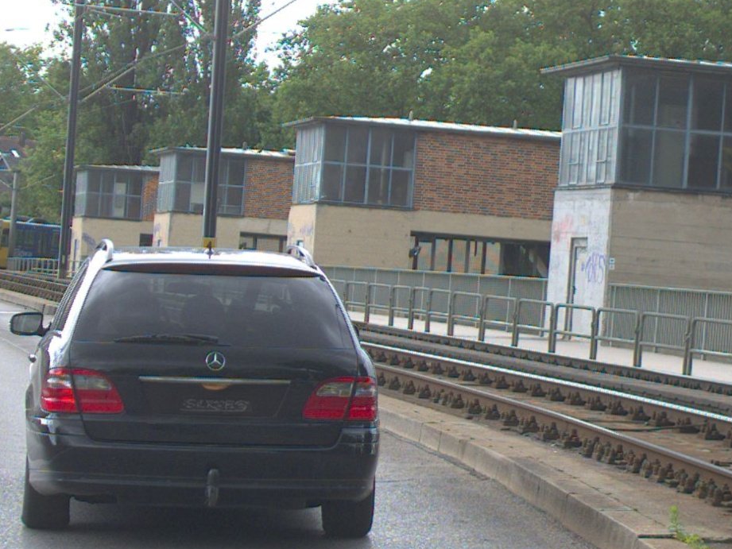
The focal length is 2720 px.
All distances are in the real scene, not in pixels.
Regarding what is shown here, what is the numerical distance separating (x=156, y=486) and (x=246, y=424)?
51 cm

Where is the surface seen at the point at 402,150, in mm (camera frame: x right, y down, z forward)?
(1057, -3588, 79222)

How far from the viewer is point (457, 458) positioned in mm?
18538

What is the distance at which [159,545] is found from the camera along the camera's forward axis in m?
13.2

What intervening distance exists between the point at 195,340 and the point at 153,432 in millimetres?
463

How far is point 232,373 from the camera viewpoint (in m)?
12.5

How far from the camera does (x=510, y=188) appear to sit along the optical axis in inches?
3143

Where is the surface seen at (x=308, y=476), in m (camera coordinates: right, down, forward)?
(-0.26, 0.92, 12.51)

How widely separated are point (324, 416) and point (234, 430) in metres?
0.43

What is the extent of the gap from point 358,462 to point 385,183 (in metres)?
66.8

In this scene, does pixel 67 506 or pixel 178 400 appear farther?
pixel 67 506

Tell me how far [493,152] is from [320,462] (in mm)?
67381

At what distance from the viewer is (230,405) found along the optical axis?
12.5 metres

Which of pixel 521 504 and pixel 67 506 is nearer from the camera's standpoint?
pixel 67 506

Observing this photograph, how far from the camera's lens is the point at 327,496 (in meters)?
12.6

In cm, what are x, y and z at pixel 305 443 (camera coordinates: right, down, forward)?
(-28, 78, 1257)

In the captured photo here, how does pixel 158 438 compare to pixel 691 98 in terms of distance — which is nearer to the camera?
pixel 158 438

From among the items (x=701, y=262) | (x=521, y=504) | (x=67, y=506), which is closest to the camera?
(x=67, y=506)

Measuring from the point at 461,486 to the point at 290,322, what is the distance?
3921 mm

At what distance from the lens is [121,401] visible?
489 inches

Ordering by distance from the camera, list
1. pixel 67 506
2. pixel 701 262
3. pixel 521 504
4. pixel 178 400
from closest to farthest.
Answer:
1. pixel 178 400
2. pixel 67 506
3. pixel 521 504
4. pixel 701 262

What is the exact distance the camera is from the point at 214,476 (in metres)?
12.4

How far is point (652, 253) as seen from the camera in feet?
171
